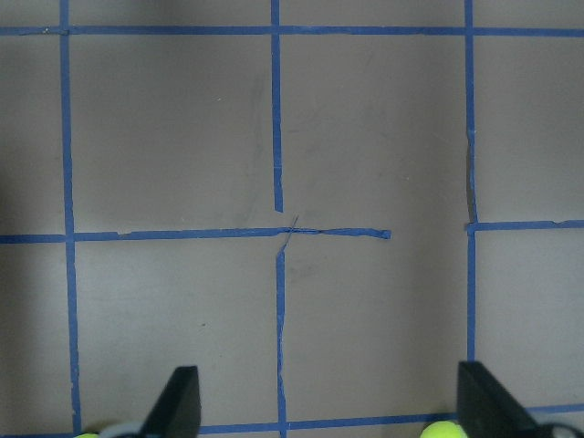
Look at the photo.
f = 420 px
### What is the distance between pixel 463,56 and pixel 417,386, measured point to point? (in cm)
Roughly 40.9 cm

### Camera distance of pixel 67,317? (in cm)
Roughly 49.2 cm

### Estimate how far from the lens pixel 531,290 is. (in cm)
Roughly 52.8 cm

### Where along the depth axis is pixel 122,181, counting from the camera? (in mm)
Roughly 492 mm

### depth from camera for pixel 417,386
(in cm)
Roughly 52.1 cm

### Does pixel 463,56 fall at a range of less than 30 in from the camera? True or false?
True

